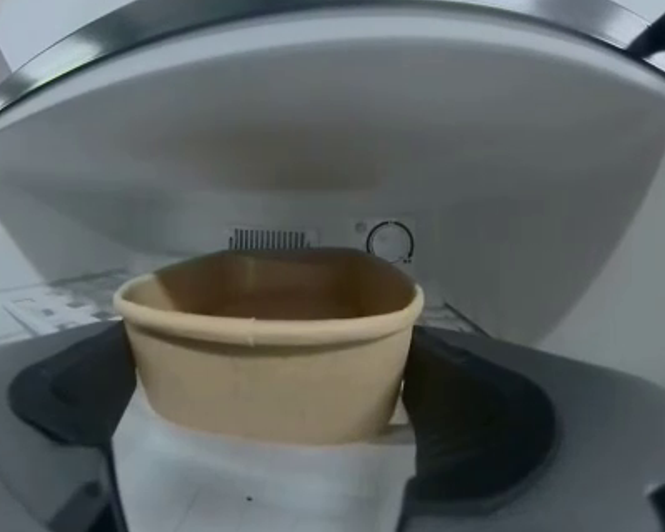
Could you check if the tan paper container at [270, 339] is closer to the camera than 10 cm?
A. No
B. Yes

B

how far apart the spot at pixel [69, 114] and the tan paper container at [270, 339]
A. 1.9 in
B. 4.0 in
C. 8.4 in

B

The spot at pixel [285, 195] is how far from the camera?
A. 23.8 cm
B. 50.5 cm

A

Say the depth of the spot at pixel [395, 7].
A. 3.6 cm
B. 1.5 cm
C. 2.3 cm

A

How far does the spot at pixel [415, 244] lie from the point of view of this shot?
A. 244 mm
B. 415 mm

A

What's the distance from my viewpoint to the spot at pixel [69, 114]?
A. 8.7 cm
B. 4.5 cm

B

